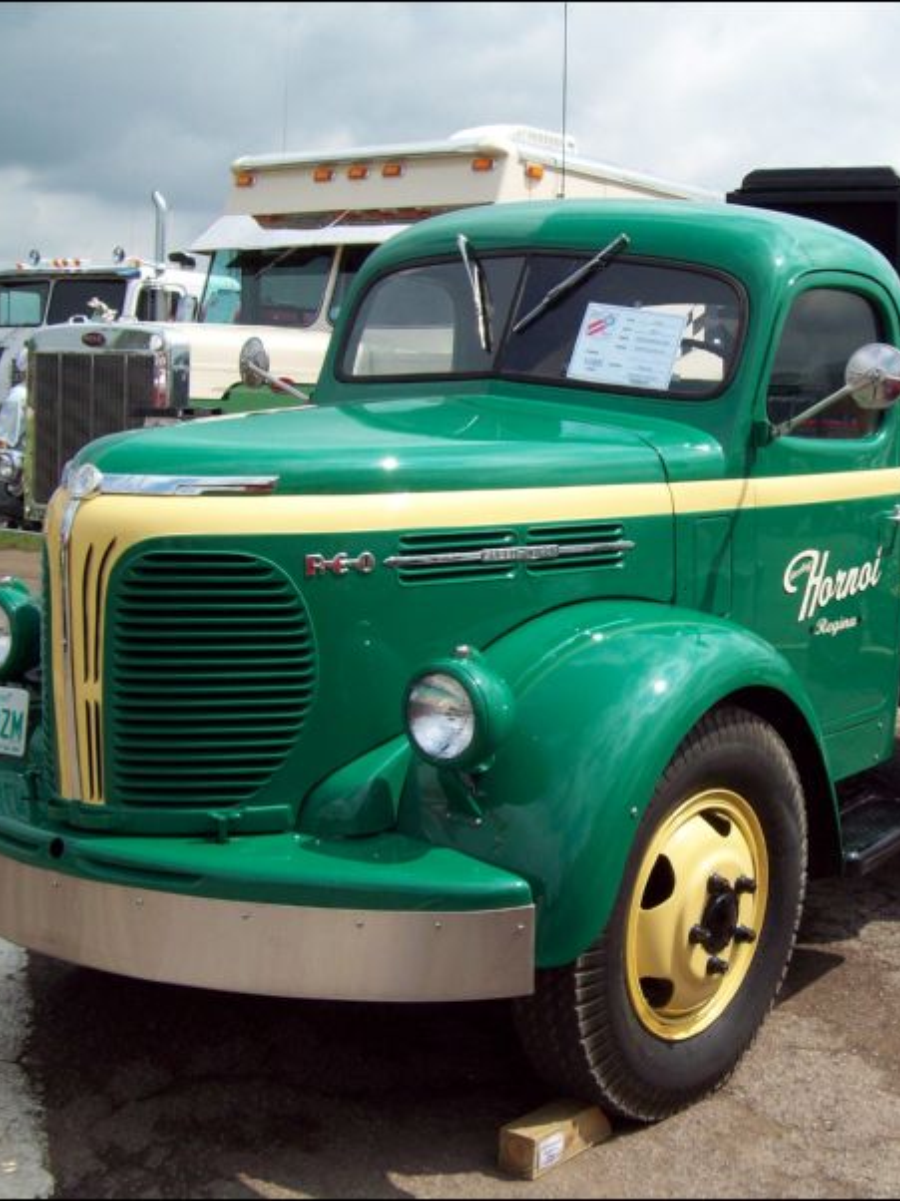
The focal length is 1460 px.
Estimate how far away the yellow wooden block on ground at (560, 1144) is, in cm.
317.8
